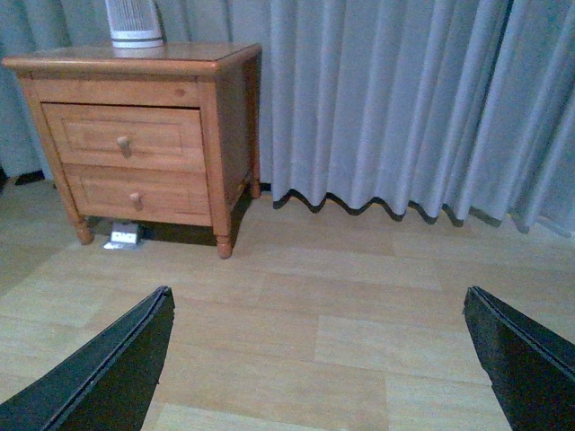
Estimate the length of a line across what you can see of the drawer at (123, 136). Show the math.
Real size ≈ 13.8 cm
Endpoints: (122, 166), (125, 107)
Size in pixels = √((125 - 122)² + (166 - 107)²) = 59 px
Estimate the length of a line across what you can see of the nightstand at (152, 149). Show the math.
Real size ≈ 54.0 cm
Endpoints: (44, 148), (257, 151)
Size in pixels = √((257 - 44)² + (151 - 148)²) = 213 px
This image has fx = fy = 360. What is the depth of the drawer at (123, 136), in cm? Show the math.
Depth = focal length × real size / size in pixels = 360 × 13.8 / 59 = 84.2 cm
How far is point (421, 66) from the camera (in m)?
0.90
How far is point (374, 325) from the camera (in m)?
0.79
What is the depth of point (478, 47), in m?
0.84
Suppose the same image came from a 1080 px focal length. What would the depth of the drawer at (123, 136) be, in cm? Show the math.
Depth = focal length × real size / size in pixels = 1080 × 13.8 / 59 = 252.6 cm
